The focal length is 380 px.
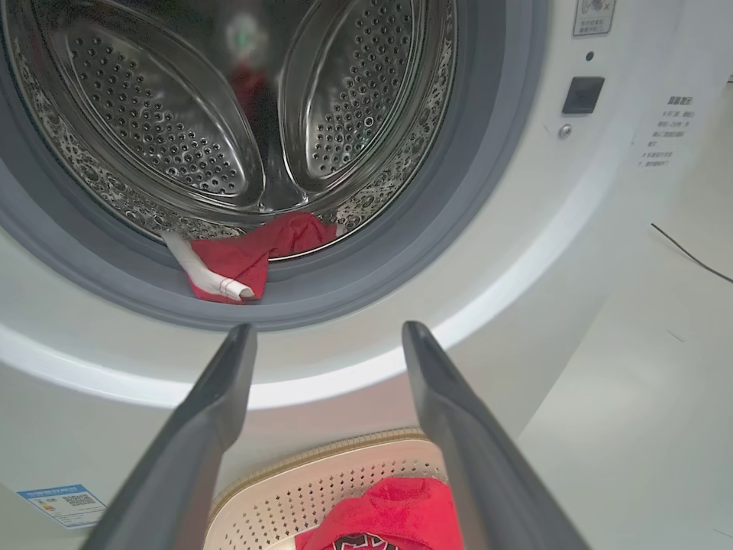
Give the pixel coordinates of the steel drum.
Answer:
(178,138)

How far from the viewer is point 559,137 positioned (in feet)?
0.663

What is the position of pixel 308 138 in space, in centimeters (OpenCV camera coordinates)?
(-7.5, -17.7, 47.4)

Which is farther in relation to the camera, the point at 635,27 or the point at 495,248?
the point at 495,248

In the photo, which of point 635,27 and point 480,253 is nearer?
point 635,27

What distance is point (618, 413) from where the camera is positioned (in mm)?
636

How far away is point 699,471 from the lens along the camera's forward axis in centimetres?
58.3

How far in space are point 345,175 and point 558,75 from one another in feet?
1.182

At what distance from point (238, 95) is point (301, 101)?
7.4 centimetres

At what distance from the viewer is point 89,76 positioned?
1.177 feet

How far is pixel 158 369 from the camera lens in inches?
8.96

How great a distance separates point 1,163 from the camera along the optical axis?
15.5 cm

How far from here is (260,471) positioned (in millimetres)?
303

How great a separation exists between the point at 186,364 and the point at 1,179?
14.4 cm

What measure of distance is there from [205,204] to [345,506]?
391 millimetres

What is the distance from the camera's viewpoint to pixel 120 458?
0.245 metres

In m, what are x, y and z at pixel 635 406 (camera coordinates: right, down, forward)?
(0.440, 0.215, 0.658)

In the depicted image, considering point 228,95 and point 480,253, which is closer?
point 480,253
